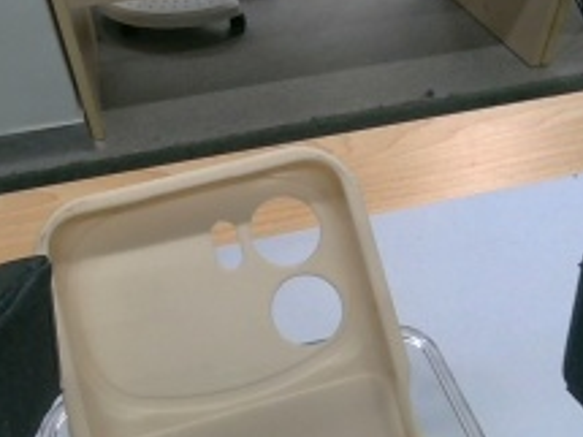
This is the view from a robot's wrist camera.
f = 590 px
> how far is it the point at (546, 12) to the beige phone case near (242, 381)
~167.2 cm
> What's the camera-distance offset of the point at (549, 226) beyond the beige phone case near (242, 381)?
~14.3 cm
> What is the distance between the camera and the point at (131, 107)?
~152.2 cm
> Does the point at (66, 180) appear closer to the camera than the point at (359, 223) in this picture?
Nope
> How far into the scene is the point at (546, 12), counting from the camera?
~157.5 cm
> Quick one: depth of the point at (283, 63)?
~166.2 cm
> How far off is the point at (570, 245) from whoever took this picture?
~28.1 cm
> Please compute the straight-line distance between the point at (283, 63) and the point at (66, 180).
~69.2 cm
